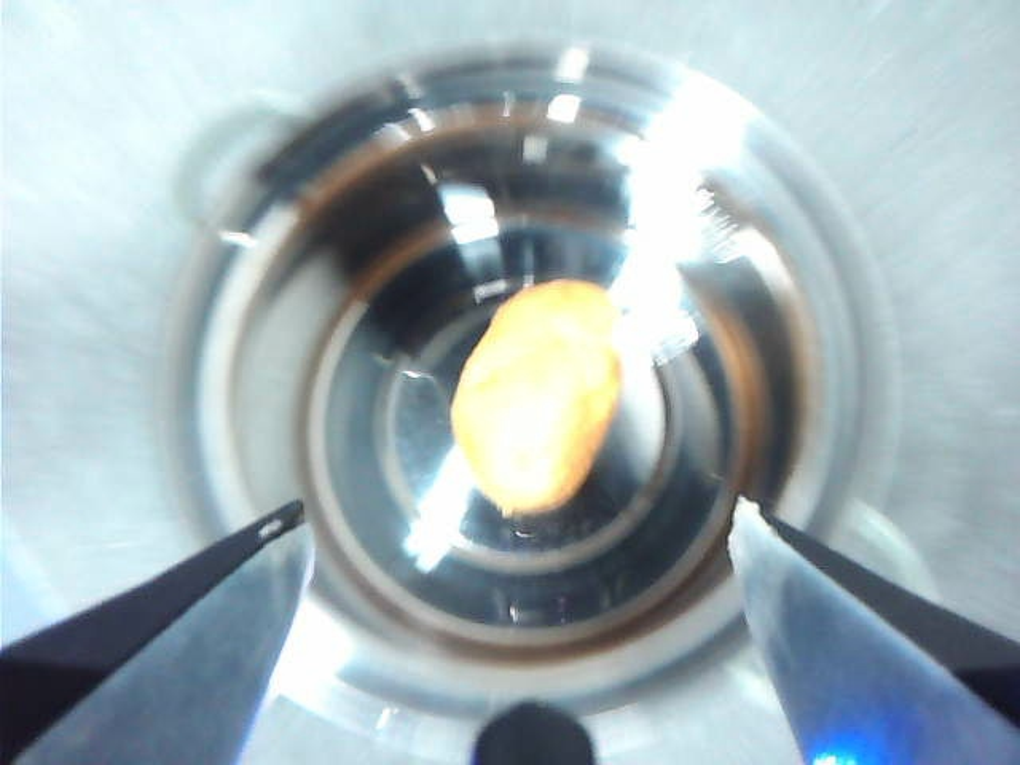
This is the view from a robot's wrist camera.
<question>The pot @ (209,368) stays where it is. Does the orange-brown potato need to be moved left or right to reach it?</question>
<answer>left</answer>
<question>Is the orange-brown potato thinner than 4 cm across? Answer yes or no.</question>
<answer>no</answer>
